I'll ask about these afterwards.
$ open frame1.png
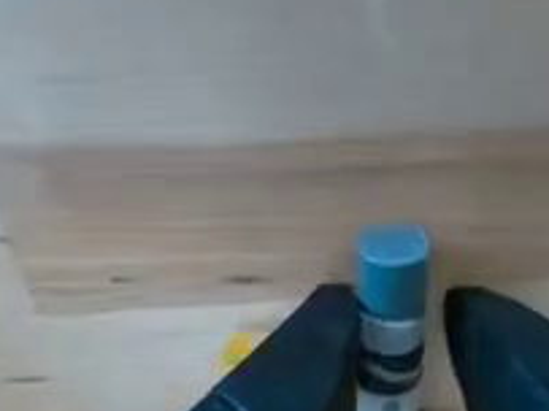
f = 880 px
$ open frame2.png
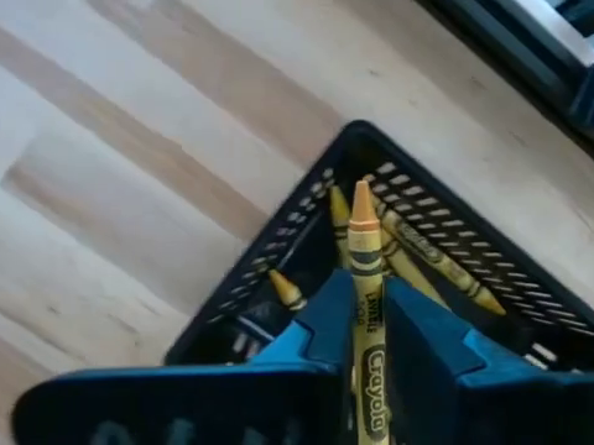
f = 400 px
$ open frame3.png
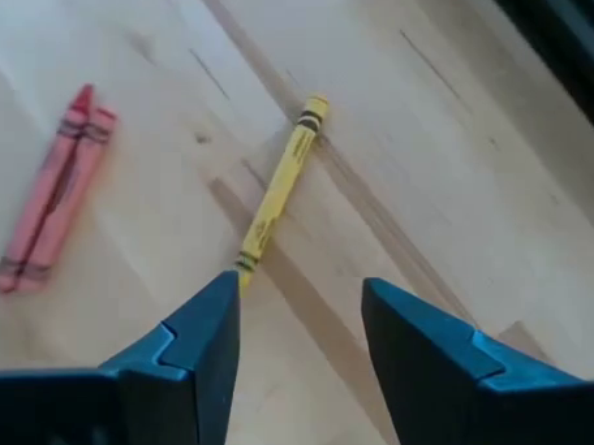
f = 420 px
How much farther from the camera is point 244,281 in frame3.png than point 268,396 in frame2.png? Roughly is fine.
0.13 m.
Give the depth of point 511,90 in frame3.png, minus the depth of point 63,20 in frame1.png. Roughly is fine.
0.08 m.
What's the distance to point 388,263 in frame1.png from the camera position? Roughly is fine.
0.10 m.
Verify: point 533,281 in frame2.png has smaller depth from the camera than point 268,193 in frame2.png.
Yes.
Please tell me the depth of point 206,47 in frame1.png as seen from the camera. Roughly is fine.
0.09 m.
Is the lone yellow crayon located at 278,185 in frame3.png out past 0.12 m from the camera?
Yes.
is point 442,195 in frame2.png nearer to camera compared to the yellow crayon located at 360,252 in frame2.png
No.
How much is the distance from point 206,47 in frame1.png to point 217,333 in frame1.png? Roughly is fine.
0.04 m.
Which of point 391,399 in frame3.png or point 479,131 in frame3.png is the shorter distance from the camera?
Point 391,399 in frame3.png.
